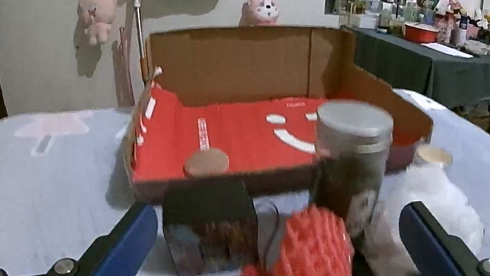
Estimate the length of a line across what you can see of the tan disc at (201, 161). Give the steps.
True size ≈ 5.4 cm
Endpoints: (184, 164), (228, 159)
Size in pixels = sqrt((228 - 184)^2 + (164 - 159)^2) = 44 px
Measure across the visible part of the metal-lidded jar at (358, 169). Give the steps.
True size ≈ 4.9 cm
Endpoints: (317, 166), (384, 171)
Size in pixels = sqrt((384 - 317)^2 + (171 - 166)^2) = 67 px
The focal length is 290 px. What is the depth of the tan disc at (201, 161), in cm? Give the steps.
Depth = focal length * true size / size in pixels = 290 * 5.4 / 44 = 35.6 cm
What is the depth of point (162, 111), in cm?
42.0
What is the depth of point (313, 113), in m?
0.51
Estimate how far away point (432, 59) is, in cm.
88.8
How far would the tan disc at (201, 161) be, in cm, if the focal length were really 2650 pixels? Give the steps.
Depth = focal length * true size / size in pixels = 2650 * 5.4 / 44 = 325.2 cm
